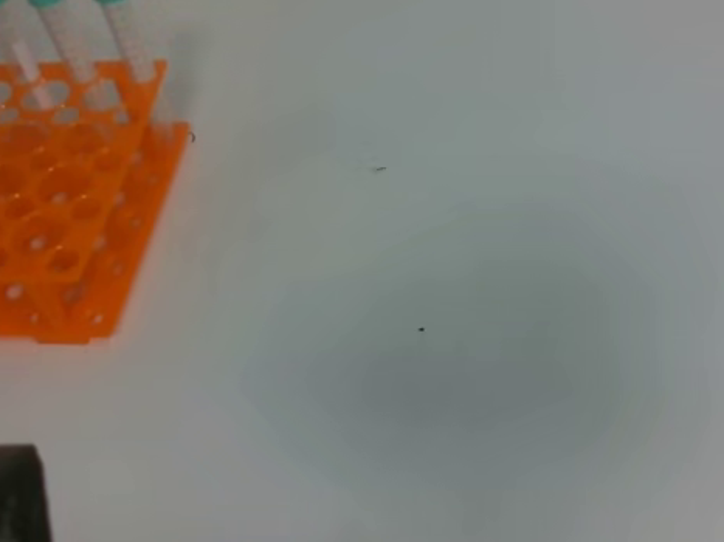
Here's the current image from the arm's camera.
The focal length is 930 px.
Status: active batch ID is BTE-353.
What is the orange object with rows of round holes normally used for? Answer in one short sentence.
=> It is normally used to hold tubes upright.
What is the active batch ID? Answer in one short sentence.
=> The active batch ID is BTE-353.
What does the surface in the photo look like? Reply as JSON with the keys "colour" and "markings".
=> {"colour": "pale grey", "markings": "a few small dark specks"}
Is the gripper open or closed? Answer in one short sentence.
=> I can't tell, because only a dark shape at the lower left edge might be part of the gripper.
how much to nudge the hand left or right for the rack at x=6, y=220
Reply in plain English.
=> 18.7 cm left.
